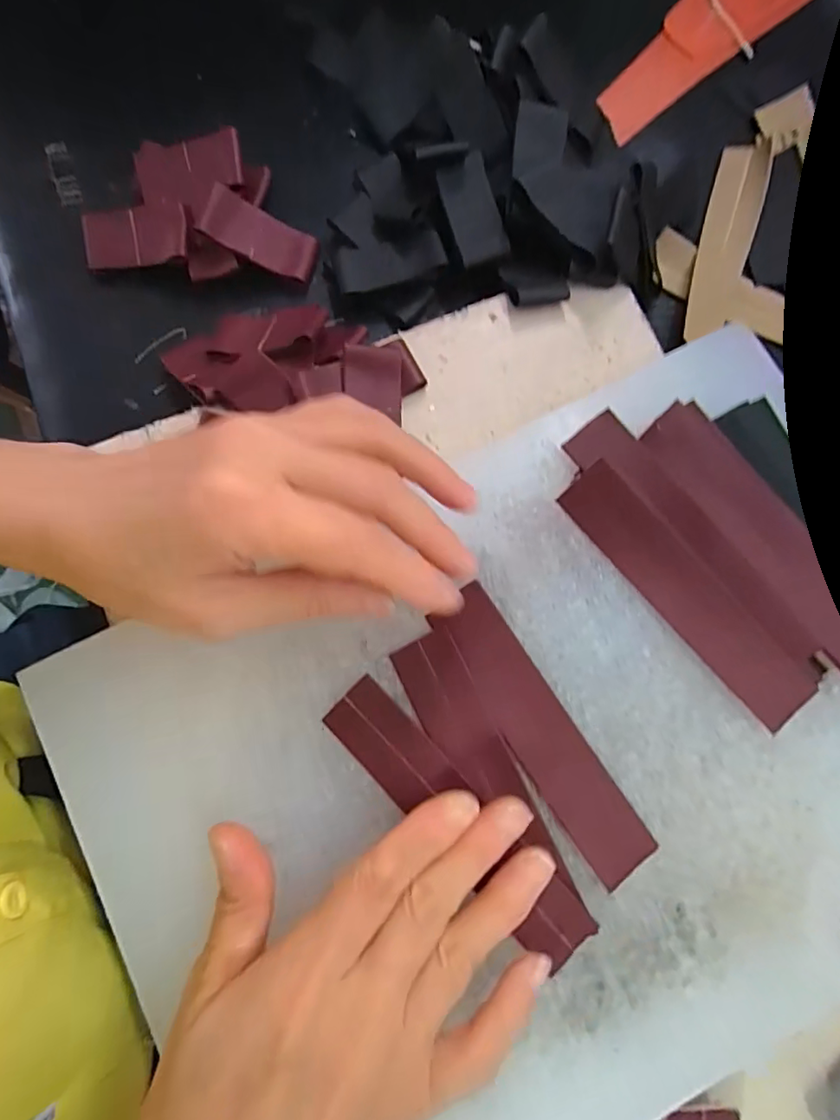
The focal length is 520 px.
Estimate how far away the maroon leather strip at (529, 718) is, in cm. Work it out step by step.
Edge pixels: (457, 612), (633, 870)
Physical size: about 12.4 cm
Size in pixels = sqrt((633 - 457)^2 + (870 - 612)^2) = 312 px
Distance from the camera = focal length * physical size / size in pixels = 520 * 12.4 / 312 = 20.7 cm
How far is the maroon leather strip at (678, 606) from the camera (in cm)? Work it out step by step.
Edge pixels: (572, 481), (800, 709)
Physical size: about 13.5 cm
Size in pixels = sqrt((800 - 572)^2 + (709 - 481)^2) = 322 px
Distance from the camera = focal length * physical size / size in pixels = 520 * 13.5 / 322 = 21.8 cm
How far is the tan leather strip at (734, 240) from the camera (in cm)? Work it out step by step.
Edge pixels: (762, 139), (762, 336)
Physical size: about 11.2 cm
Size in pixels = 336 - 139 = 197 px
Distance from the camera = focal length * physical size / size in pixels = 520 * 11.2 / 197 = 29.6 cm
